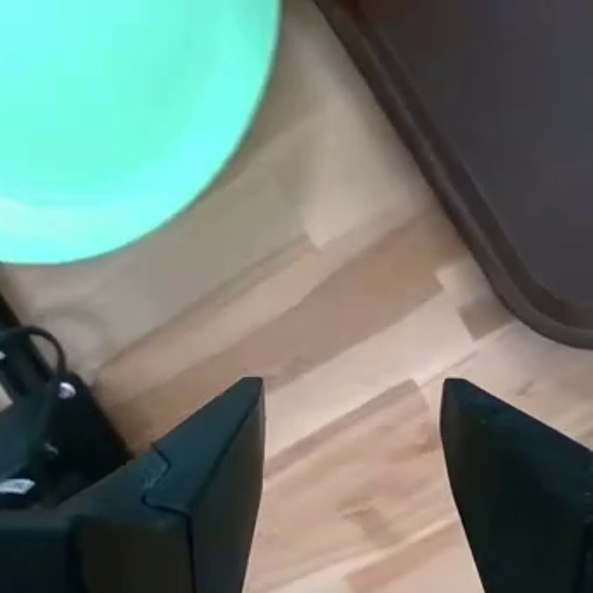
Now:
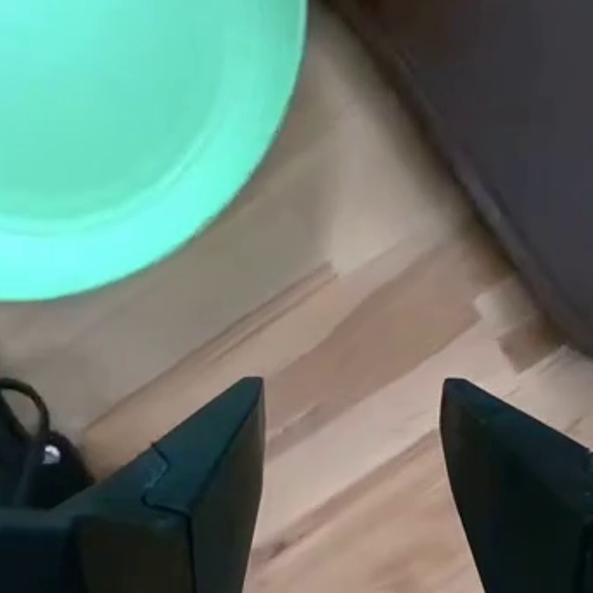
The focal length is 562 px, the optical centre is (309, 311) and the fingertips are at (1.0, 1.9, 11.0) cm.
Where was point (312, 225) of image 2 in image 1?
[291, 199]
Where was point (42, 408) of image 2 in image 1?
[60, 353]
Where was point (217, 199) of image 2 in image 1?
[206, 174]
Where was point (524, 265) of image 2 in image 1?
[483, 249]
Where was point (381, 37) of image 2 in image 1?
[356, 29]
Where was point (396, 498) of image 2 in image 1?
[362, 441]
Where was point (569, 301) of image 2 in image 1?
[525, 283]
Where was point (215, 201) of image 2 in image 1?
[204, 176]
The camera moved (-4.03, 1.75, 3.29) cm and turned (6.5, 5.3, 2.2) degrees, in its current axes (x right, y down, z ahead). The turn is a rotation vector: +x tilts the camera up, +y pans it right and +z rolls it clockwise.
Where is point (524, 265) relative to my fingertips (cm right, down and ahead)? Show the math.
In image 1: (483, 249)
Lens distortion: small
With the camera's turn undone = (483, 249) rotated by (-6.5, -5.3, -2.2) degrees = (425, 308)
Shift in x = 425 - 524 = -99 px
Pixels from centre = 425 - 309 = 116 px
Depth = (focal length * move right - pixels from centre * move ahead) / shift = (562 * (-4.03) - 116 * 3.29) / (-99) = (-2264.86 - 381.64) / (-99) = -2646.5 / (-99) = 26.7 cm
Right of the camera = (x - centre x) * depth / focal length = (524 - 309) * 26.7 / 562 = 10.2 cm
Down from the camera = (y - centre y) * depth / focal length = (265 - 311) * 26.7 / 562 = -2.2 cm
Offset = (right, down, depth) - fingertips = (10.2, -2.2, 26.7) - (1.0, 1.9, 11.0) = (9.2, -4.1, 15.7) cm
Would closing now pinch that exact spot? no
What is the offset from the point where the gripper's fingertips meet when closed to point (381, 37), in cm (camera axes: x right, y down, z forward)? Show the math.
In image 1: (356, 29)
Lens distortion: small
With the camera's turn undone = (356, 29) rotated by (-6.5, -5.3, -2.2) degrees = (294, 105)
Shift in x = 294 - 381 = -87 px
Pixels from centre = 294 - 309 = -15 px
Depth = (focal length * move right - pixels from centre * move ahead) / shift = (562 * (-4.03) - (-15) * 3.29) / (-87) = (-2264.86 - (-49.35)) / (-87) = -2215.51 / (-87) = 25.5 cm
Right of the camera = (x - centre x) * depth / focal length = (381 - 309) * 25.5 / 562 = 3.3 cm
Down from the camera = (y - centre y) * depth / focal length = (37 - 311) * 25.5 / 562 = -12.4 cm
Offset = (right, down, depth) - fingertips = (3.3, -12.4, 25.5) - (1.0, 1.9, 11.0) = (2.3, -14.3, 14.5) cm
Would closing now pinch that exact spot? no
